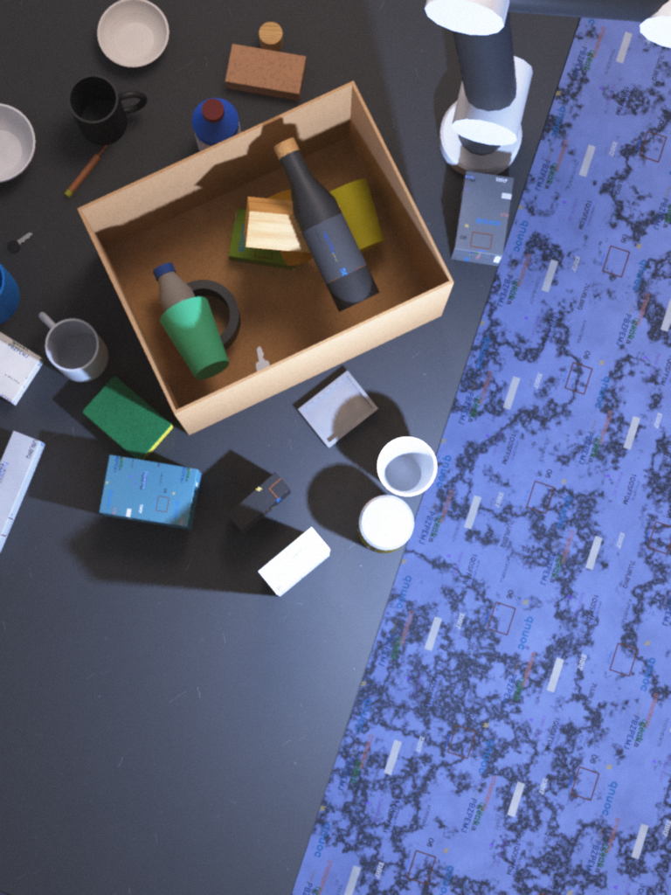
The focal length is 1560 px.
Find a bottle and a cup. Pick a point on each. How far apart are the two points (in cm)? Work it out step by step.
Bottle: pixel (214, 122), depth ≈ 212.2 cm
Cup: pixel (406, 466), depth ≈ 220.9 cm
Gap across the image ≈ 54.0 cm
Depth gap = 220.9 - 212.2 = 8.7 cm
Straight-line distance = sqrt(gap across the image^2 + depth gap^2) = sqrt(54.0^2 + 8.7^2) = 54.7 cm
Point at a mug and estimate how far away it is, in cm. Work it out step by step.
Position in the image: (75, 349)
Edges: (40, 312), (100, 373)
Apparent size = sqrt((100 - 40)^2 + (373 - 312)^2) = 86 px
True size ≈ 11.9 cm
Depth = focal length * true size / apparent size = 1560 * 11.9 / 86 = 215.9 cm
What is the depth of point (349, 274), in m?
2.026
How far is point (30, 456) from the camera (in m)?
2.171
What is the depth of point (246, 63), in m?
2.248
